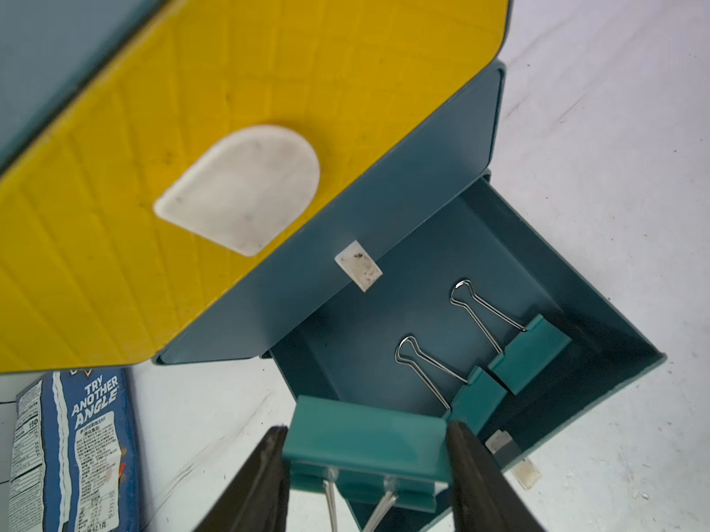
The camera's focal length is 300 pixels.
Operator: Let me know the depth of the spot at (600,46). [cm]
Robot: I'd estimate 23.7 cm.
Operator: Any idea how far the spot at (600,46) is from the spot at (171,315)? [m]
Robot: approx 0.345 m
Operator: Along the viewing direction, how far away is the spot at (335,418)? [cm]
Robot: 8.7 cm from the camera.
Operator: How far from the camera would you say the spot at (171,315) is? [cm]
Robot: The camera is 10.8 cm from the spot at (171,315).
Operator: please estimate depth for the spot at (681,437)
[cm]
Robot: The camera is 17.5 cm from the spot at (681,437).
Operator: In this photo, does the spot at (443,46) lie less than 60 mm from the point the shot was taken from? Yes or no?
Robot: no
